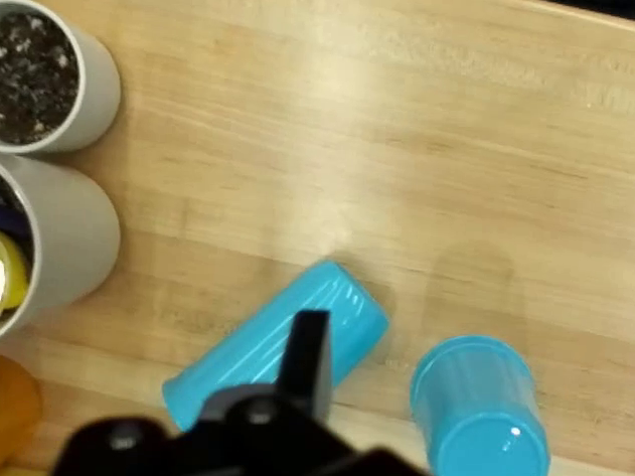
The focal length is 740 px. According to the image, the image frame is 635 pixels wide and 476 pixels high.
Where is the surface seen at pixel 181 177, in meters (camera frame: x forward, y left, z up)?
(0.470, 0.083, 0.037)

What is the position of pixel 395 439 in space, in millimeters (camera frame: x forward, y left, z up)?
(452, -49, -125)

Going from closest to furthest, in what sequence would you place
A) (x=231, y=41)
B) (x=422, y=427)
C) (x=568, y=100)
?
(x=422, y=427) < (x=568, y=100) < (x=231, y=41)

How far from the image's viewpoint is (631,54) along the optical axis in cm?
42.3

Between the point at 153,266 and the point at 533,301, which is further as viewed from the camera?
the point at 153,266

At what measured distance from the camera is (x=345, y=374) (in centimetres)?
41.6

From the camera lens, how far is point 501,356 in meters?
0.414

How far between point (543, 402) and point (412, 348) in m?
0.087

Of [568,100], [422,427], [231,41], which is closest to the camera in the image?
[422,427]

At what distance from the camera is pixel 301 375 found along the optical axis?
0.414ft

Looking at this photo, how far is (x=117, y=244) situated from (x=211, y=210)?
5.9 cm

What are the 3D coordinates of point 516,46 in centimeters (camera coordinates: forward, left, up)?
(43.3, -11.9, 11.4)

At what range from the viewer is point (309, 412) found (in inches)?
4.80

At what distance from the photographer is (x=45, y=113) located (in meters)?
0.442

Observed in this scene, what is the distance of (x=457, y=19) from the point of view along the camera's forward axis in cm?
43.8

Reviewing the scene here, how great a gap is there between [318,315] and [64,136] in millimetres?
317

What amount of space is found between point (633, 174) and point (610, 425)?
6.02 inches

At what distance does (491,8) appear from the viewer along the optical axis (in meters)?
0.434

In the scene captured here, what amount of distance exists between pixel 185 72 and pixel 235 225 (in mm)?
97

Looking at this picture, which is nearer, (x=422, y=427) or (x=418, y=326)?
(x=422, y=427)

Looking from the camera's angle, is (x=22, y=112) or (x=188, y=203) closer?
(x=22, y=112)

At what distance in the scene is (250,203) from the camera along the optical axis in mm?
465

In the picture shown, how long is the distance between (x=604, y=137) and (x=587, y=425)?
175 mm
